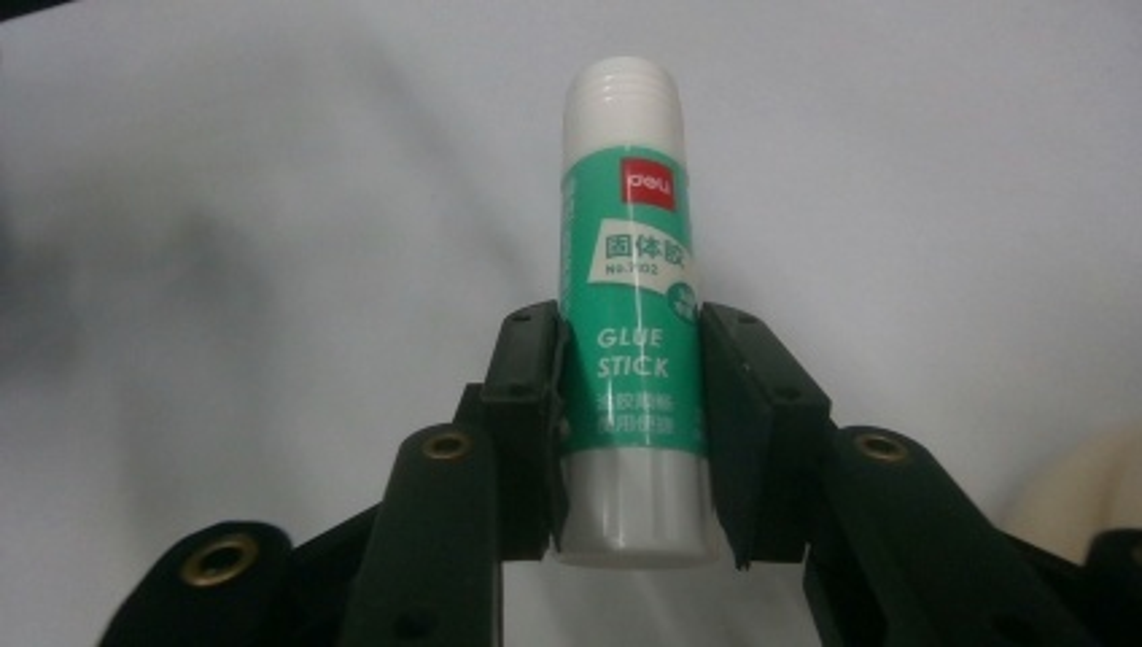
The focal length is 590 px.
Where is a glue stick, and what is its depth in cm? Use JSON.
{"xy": [631, 446], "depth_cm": 7.2}
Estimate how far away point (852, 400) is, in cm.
16.3
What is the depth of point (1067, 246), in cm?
18.8
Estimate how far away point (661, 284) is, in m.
0.082
